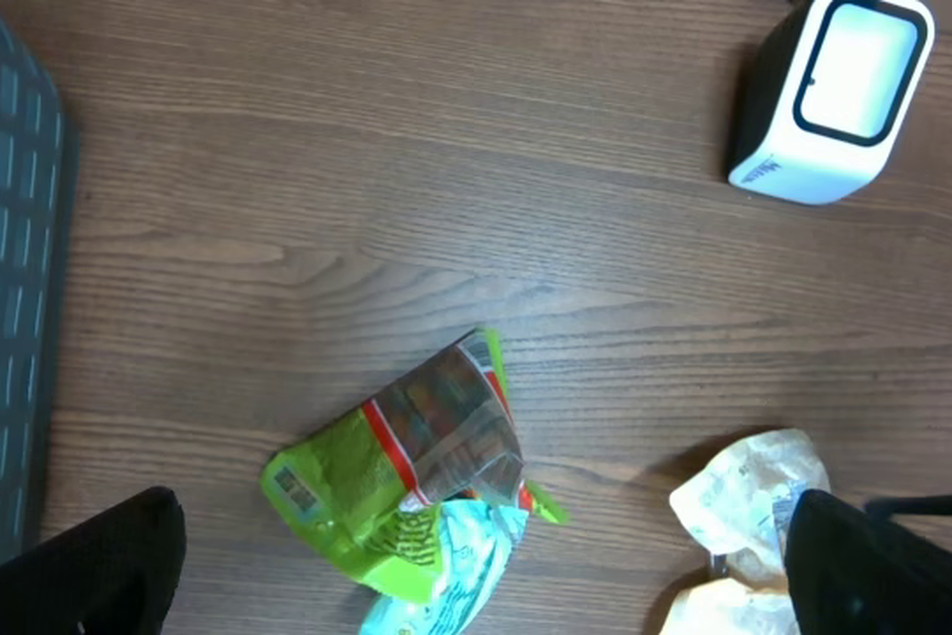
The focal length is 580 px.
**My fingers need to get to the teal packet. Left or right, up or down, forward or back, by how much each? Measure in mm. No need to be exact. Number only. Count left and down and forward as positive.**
-2, 189, 182

